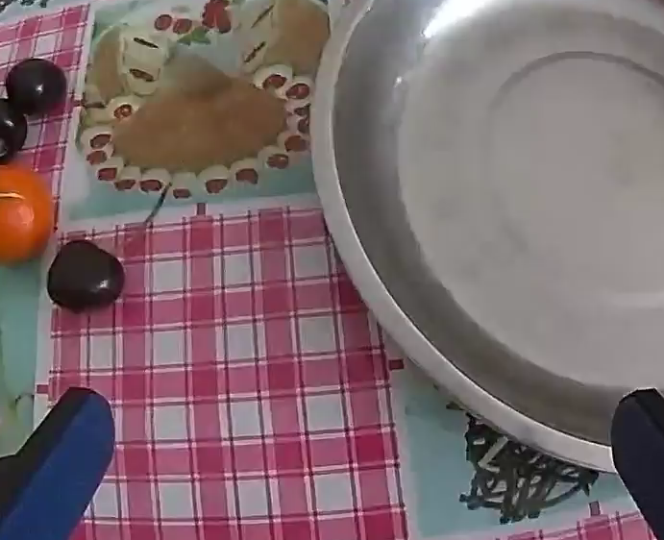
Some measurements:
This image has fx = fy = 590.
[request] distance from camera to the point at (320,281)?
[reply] 20.1 cm
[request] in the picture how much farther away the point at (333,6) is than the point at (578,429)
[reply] 8.6 cm
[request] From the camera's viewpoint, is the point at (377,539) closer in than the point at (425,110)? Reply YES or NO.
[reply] YES
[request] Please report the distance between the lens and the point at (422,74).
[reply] 22.1 cm
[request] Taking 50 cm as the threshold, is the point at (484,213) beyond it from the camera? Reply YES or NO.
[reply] NO
